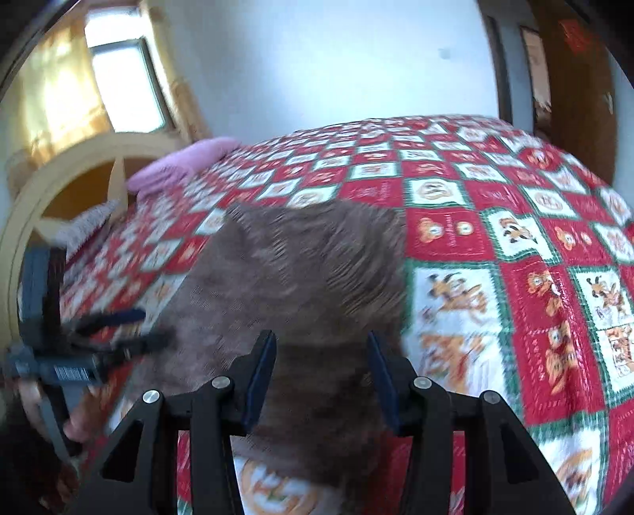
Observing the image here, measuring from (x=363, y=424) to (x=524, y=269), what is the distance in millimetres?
194

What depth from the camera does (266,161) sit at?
0.675 meters

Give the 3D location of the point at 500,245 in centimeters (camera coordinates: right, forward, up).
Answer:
(18.5, 19.7, 2.9)

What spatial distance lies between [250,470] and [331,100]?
81.93 inches

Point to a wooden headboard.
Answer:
(59,178)

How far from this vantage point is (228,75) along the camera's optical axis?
4.754 feet

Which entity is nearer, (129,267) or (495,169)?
(495,169)

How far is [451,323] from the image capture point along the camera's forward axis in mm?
155

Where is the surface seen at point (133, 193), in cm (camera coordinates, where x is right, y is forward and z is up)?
(-100.9, 99.0, 43.4)

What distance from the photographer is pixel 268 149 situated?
88.1 centimetres

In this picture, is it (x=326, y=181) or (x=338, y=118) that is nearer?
(x=326, y=181)

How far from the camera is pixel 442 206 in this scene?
0.266m

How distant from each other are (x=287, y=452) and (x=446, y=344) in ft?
0.396

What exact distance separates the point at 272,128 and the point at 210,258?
6.415 ft

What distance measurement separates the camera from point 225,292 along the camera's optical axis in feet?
0.666

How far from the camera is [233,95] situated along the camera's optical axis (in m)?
1.576

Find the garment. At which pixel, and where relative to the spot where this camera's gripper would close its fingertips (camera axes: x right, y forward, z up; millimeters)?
[309,269], offset (-9, 71, 39)

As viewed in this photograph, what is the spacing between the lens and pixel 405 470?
9.2 centimetres

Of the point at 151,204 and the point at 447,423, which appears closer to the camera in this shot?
the point at 447,423
